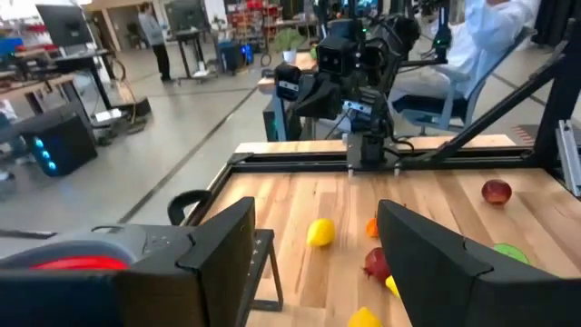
Can you estimate how wide the lemon located at (x=321, y=228) actually is?
(A) 9.8cm (B) 4.6cm
Answer:
(B)
